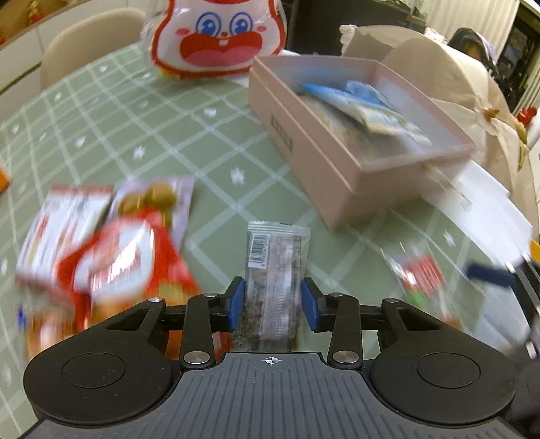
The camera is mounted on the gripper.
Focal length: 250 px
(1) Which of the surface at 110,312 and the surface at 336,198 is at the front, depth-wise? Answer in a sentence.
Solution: Of the surface at 110,312 and the surface at 336,198, the shallower in depth is the surface at 110,312.
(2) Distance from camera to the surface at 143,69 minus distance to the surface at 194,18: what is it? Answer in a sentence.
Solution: The additional distance from the camera to the surface at 143,69, beyond the surface at 194,18, is 4.2 inches.
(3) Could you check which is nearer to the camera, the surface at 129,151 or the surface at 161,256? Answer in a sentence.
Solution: Comparing the surface at 129,151 with the surface at 161,256, the nearer to the camera is the surface at 161,256.
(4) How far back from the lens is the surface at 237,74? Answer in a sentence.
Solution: In camera coordinates, the surface at 237,74 has a depth of 12.8 inches.
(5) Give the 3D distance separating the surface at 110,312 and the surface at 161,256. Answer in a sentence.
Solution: The segment joining the surface at 110,312 and the surface at 161,256 has a length of 2.1 inches.
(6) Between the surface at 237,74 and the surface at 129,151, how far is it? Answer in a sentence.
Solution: The surface at 129,151 and the surface at 237,74 sit about 7.9 inches from each other.
